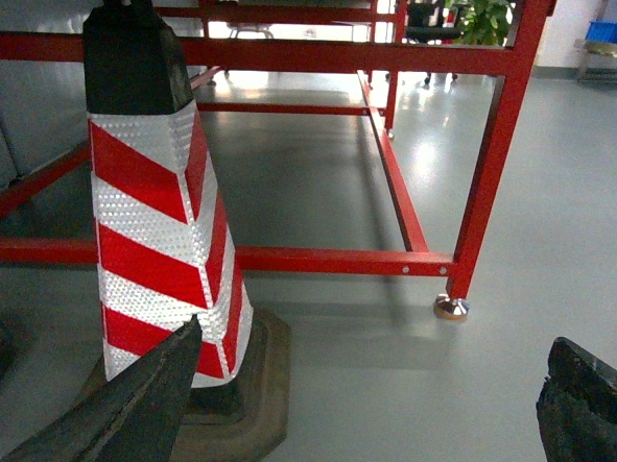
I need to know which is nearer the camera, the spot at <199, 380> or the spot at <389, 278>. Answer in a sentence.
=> Between the spot at <199, 380> and the spot at <389, 278>, the one that comes first in depth is the spot at <199, 380>.
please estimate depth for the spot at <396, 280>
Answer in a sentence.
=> The depth of the spot at <396, 280> is 1069 millimetres.
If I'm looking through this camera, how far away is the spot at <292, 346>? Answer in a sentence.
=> Looking through the camera, the spot at <292, 346> is about 863 millimetres away.
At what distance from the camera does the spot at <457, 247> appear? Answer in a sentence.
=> The camera is separated from the spot at <457, 247> by 894 millimetres.
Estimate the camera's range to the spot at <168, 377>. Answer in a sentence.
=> From the viewpoint of this photo, the spot at <168, 377> is 84 millimetres away.
